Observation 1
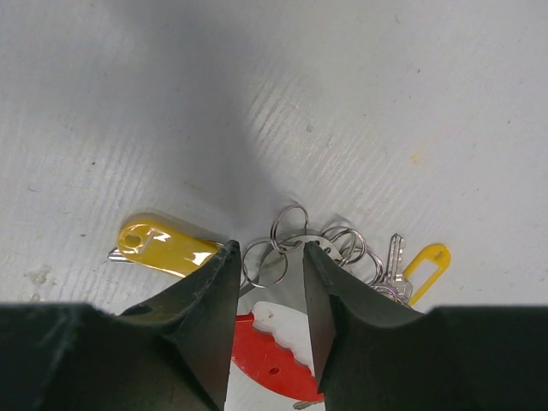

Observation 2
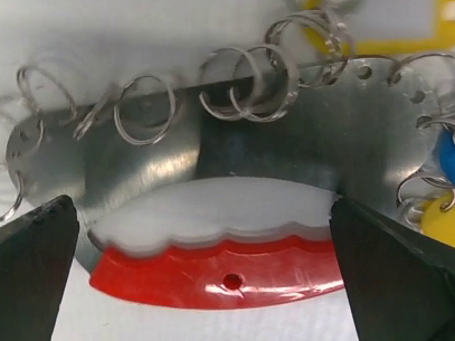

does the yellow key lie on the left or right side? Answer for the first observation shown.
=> left
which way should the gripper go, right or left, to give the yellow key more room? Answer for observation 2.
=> left
